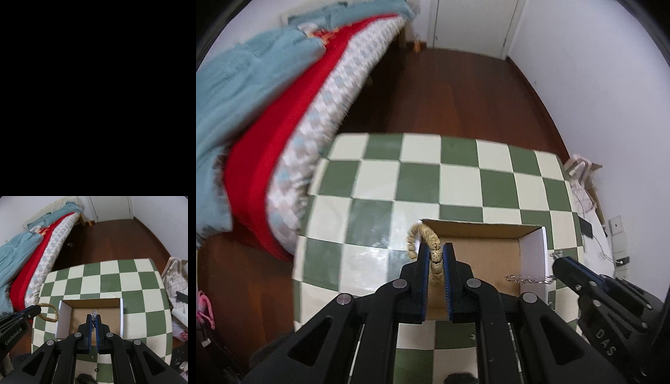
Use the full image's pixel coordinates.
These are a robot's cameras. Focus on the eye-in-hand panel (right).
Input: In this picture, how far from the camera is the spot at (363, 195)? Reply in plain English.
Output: I'd say 0.299 m.
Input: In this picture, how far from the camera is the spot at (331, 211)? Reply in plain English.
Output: I'd say 0.281 m.
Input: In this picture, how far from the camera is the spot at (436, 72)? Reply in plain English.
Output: I'd say 1.256 m.
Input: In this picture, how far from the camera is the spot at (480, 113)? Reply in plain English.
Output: I'd say 1.070 m.
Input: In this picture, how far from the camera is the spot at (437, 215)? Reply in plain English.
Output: I'd say 0.298 m.
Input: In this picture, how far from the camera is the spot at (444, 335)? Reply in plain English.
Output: I'd say 0.221 m.
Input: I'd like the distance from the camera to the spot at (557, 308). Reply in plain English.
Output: Roughly 0.244 m from the viewpoint.
